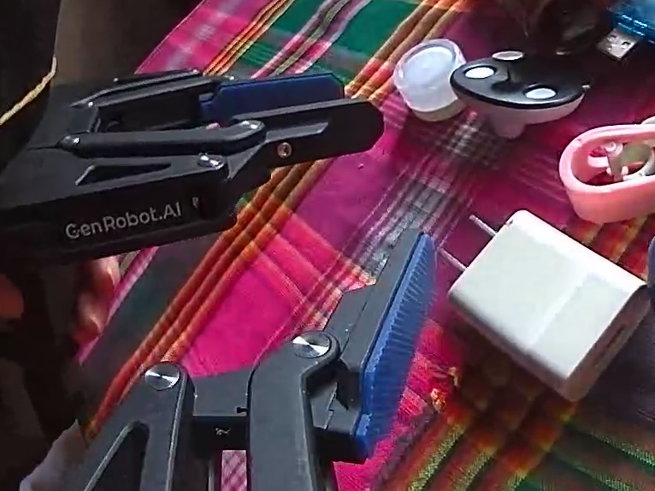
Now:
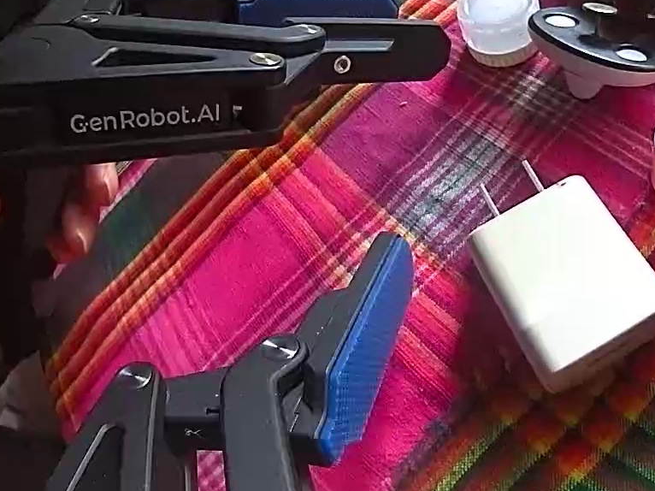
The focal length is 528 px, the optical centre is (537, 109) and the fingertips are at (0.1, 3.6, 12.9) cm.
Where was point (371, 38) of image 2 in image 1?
[308, 122]
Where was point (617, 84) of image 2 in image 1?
[536, 121]
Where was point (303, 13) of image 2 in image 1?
[249, 108]
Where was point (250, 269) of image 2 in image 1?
[247, 324]
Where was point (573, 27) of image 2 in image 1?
[489, 77]
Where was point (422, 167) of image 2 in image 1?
[379, 219]
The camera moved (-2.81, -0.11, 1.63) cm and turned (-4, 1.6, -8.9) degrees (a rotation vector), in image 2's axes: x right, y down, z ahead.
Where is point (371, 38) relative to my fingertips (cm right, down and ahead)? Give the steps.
Same point in image 1: (308, 122)
Lens distortion: too large to triangulate
Depth by eye: about 14.5 cm
Right of the camera = (x - centre x) * depth / focal length = (371 - 537) * 14.5 / 528 = -4.6 cm
Down from the camera = (y - centre y) * depth / focal length = (38 - 109) * 14.5 / 528 = -1.9 cm
Offset = (right, down, depth) - fingertips = (-4.6, -1.9, 14.5) - (0.1, 3.6, 12.9) = (-4.7, -5.5, 1.6) cm
Is that point where the fingertips would close? no
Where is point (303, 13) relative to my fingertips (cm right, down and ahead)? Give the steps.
Same point in image 1: (249, 108)
Lens distortion: too large to triangulate
Depth by eye: about 16.8 cm
Right of the camera: about -8.1 cm
Down from the camera: about -3.3 cm
Offset = (right, down, depth) - fingertips = (-8.1, -3.3, 16.8) - (0.1, 3.6, 12.9) = (-8.2, -6.9, 3.9) cm
Is that point where the fingertips would close? no
